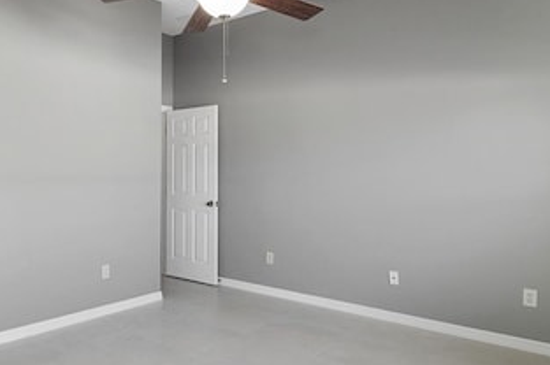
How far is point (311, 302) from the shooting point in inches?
196

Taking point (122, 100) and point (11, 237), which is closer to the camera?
point (11, 237)

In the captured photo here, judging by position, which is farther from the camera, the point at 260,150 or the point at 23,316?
the point at 260,150

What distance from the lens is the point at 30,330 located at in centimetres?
351

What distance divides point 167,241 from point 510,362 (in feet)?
11.4

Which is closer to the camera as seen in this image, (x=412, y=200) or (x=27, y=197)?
(x=27, y=197)

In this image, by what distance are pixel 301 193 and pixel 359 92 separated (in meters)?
1.07

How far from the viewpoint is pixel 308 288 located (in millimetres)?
5001

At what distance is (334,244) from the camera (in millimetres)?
4872

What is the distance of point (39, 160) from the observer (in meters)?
3.58

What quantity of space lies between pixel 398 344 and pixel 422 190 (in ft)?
4.15

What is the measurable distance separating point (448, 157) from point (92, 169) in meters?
2.88

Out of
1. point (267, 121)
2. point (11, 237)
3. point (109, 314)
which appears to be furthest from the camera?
point (267, 121)

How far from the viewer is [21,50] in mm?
3438

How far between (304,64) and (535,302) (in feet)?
8.76

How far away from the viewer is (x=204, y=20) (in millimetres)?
2785

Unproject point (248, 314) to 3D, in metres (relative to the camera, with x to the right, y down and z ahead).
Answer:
(-0.26, 1.17, 4.49)

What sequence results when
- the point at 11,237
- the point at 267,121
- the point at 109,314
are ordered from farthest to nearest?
the point at 267,121 → the point at 109,314 → the point at 11,237

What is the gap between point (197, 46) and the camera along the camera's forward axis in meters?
5.66

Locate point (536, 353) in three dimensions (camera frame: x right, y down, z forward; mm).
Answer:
(1783, 1216, 4091)

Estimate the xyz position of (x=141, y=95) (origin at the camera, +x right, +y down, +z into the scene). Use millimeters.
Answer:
(-1249, -811, 4523)

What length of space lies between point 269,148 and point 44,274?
2.54 metres

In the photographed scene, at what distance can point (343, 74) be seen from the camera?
481cm
